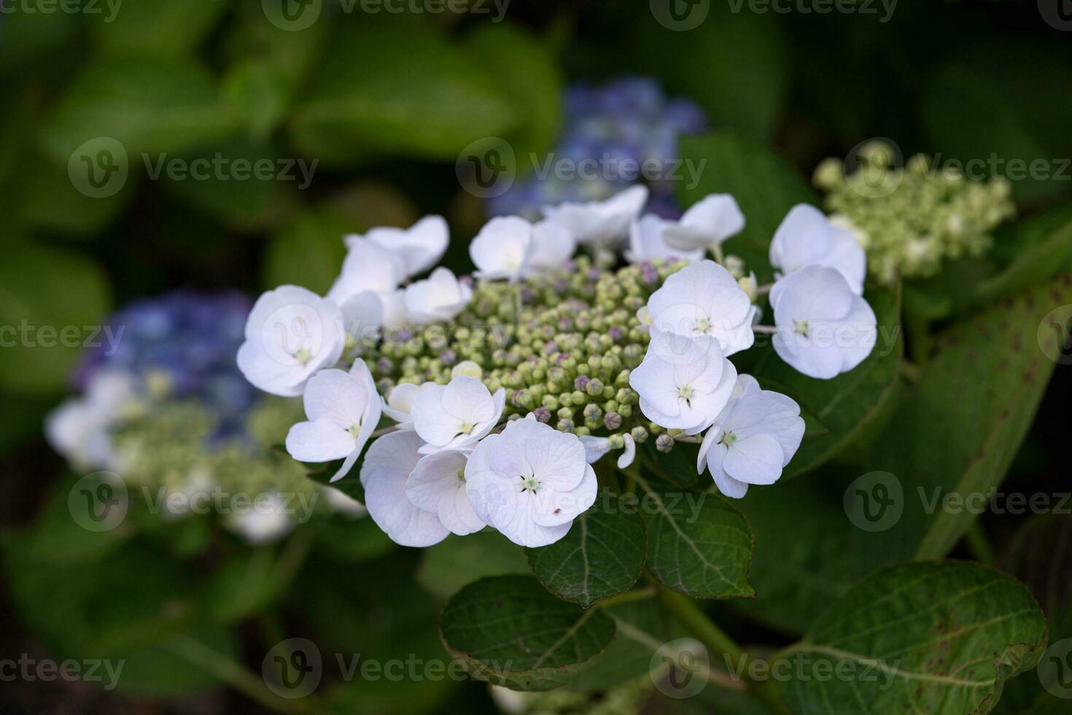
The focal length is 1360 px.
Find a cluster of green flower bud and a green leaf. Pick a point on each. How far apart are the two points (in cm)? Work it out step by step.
Cluster of green flower bud: at (542, 346), depth ≈ 40.1 cm
Green leaf: at (397, 98), depth ≈ 70.2 cm
Offset in the image plane ≈ 15.0 cm
Depth offset = 70.2 - 40.1 = 30.1 cm
Total distance = √(offset in the image plane² + depth offset²) = √(15.0² + 30.1²) = 33.6 cm
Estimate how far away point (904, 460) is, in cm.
50.0
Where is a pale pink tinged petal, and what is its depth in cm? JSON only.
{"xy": [319, 442], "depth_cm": 38.3}
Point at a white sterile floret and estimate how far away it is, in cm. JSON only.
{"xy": [529, 482], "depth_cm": 36.2}
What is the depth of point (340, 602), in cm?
76.4
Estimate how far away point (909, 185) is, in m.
0.547
